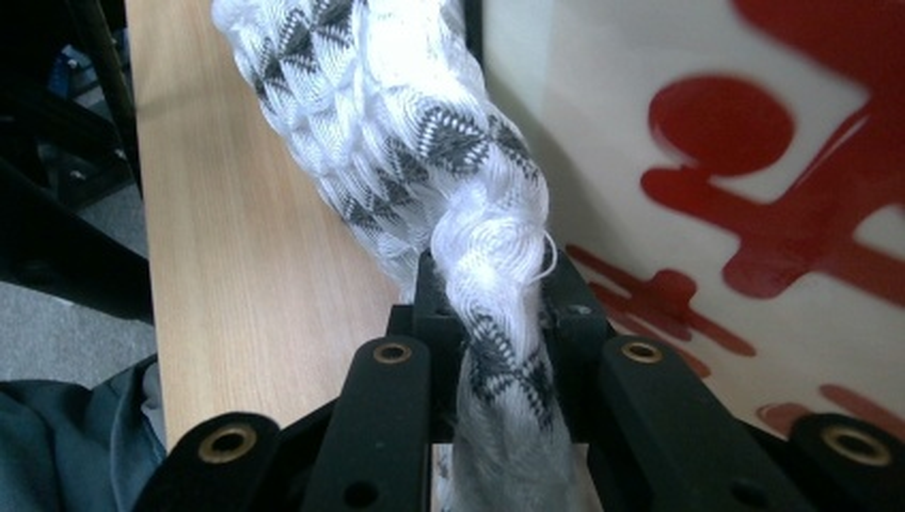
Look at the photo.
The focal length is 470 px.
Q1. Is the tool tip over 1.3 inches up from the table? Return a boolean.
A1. true

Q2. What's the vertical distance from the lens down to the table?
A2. about 6.5 inches

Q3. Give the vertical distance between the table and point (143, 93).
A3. about 0.0 inches

